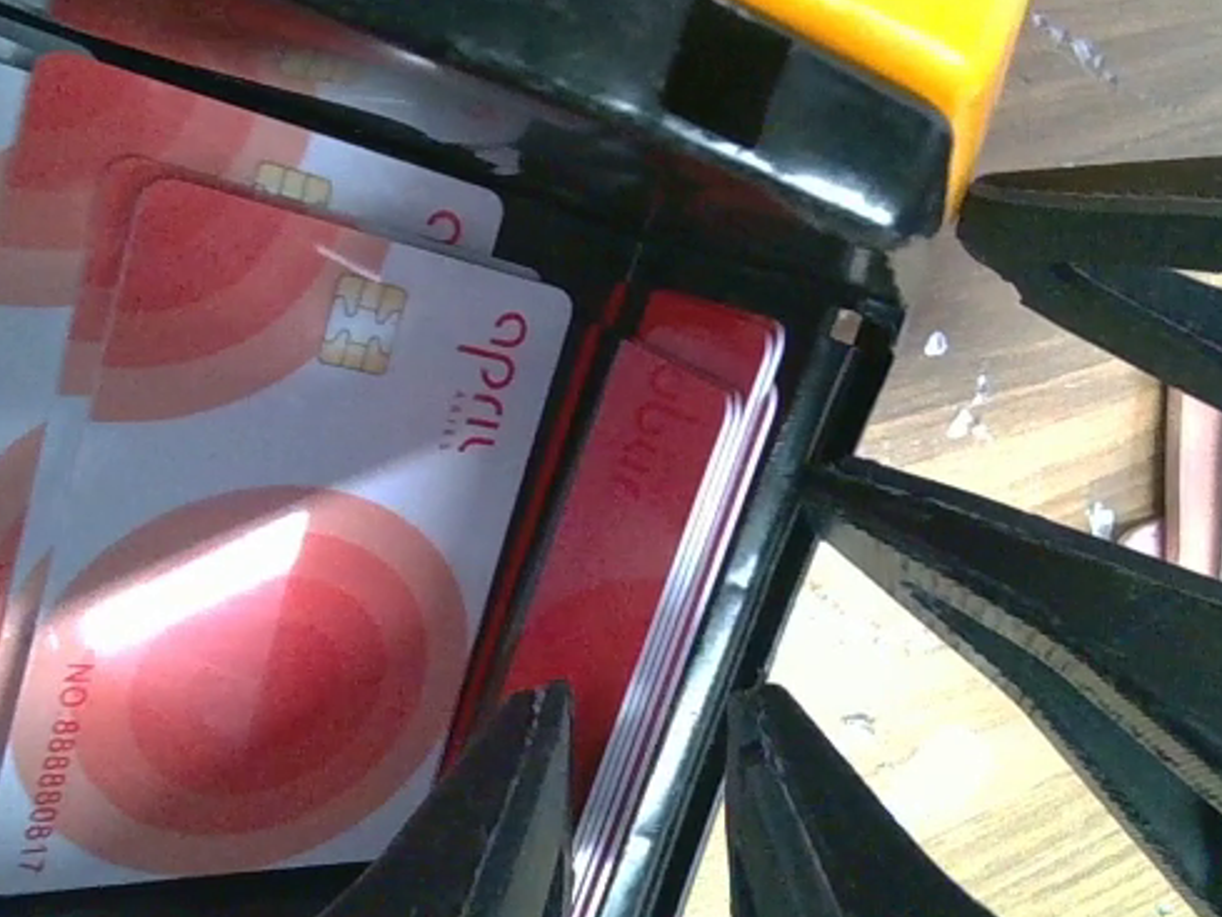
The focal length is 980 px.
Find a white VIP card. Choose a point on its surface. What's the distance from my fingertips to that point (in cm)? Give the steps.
Where the fingertips would meet: pixel (648, 746), depth ≈ 9.5 cm
White VIP card: pixel (263, 603), depth ≈ 11.9 cm
Ahead = object depth - fingertip depth = 11.9 - 9.5 = 2.4 cm
Right of the fingertips ≈ -4.7 cm
Down from the fingertips ≈ -0.9 cm
Distance = √(ahead² + right² + down²) = √(2.4² + (-4.7)² + (-0.9)²) = 5.4 cm
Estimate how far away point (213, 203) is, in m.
0.10
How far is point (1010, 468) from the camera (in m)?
0.18
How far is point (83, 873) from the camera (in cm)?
11.6
